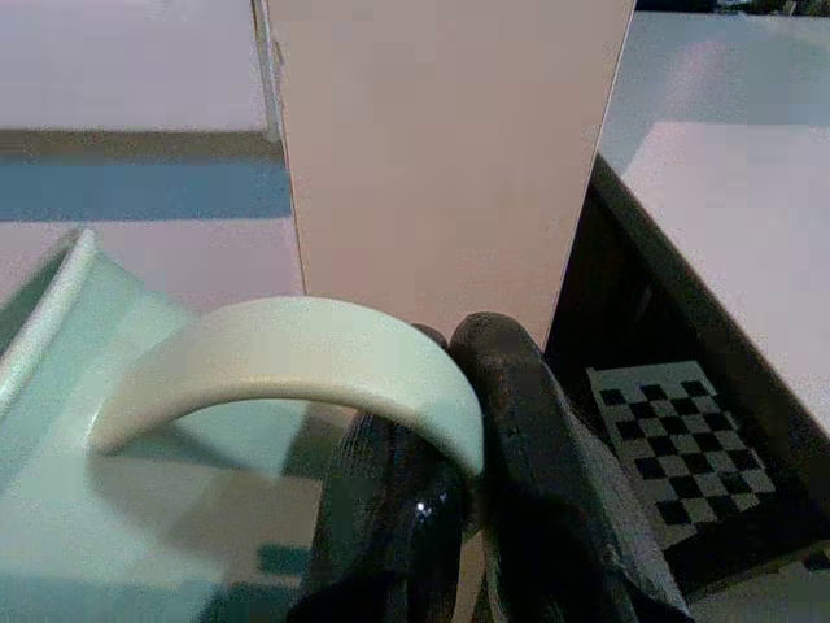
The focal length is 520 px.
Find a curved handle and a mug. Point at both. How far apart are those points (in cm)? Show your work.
Curved handle: at (287, 347), depth ≈ 6.2 cm
Mug: at (186, 525), depth ≈ 8.0 cm
Gap across the image ≈ 3.6 cm
Depth gap = 8.0 − 6.2 = 1.8 cm
Straight-line distance = √(gap across the image² + depth gap²) = √(3.6² + 1.8²) = 4.0 cm
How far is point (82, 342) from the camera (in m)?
0.075
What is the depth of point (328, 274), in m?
0.209
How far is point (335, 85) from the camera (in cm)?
16.3
